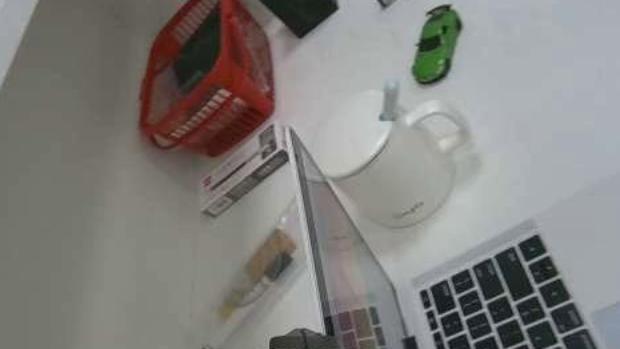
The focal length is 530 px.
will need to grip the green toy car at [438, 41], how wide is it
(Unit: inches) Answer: 1.5in
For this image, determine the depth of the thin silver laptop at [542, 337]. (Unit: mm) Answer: 345mm
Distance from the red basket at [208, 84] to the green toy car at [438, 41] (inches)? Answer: 10.7in
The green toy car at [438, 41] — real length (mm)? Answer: 89mm
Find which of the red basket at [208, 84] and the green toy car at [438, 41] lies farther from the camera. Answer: The red basket
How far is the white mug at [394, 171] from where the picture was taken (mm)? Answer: 415mm
